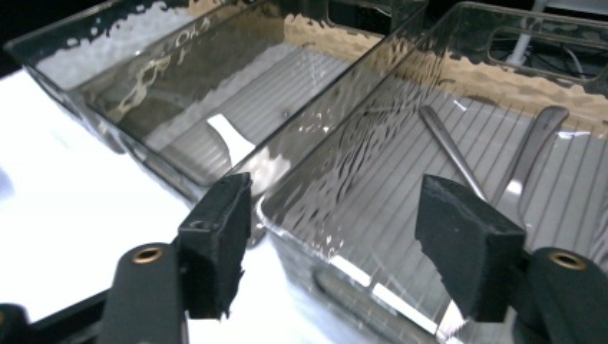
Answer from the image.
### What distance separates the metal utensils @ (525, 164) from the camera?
Approx. 24 cm

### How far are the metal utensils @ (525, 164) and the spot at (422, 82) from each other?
Approx. 10 cm

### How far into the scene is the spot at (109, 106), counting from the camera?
Approx. 25 cm

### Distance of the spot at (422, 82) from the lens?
Approx. 27 cm

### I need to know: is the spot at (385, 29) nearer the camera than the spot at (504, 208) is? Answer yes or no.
No

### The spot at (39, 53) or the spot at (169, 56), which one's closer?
The spot at (169, 56)

